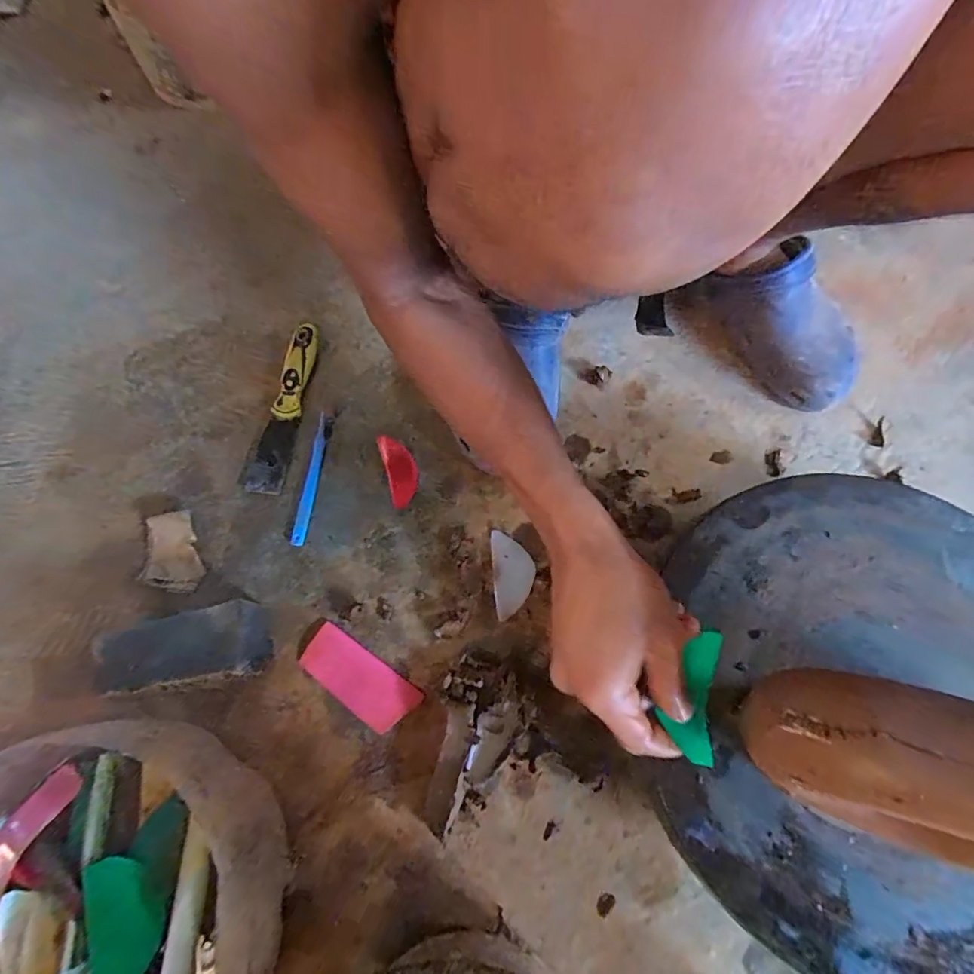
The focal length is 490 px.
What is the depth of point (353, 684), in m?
0.426
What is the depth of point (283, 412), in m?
0.506
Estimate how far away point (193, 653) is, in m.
0.389
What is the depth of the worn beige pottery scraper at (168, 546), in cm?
45.9
